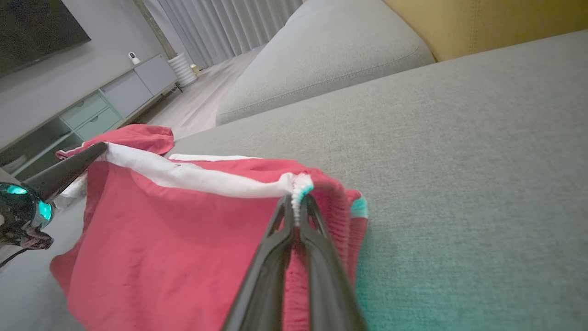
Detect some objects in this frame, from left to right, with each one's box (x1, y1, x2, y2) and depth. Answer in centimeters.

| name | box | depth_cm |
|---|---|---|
| TV cabinet | [0, 54, 177, 181] | 209.8 |
| gray curtain | [159, 0, 302, 68] | 338.3 |
| white ribbed vase | [168, 53, 197, 87] | 300.4 |
| gray sofa | [170, 30, 588, 331] | 14.5 |
| gray sofa | [216, 0, 434, 125] | 57.2 |

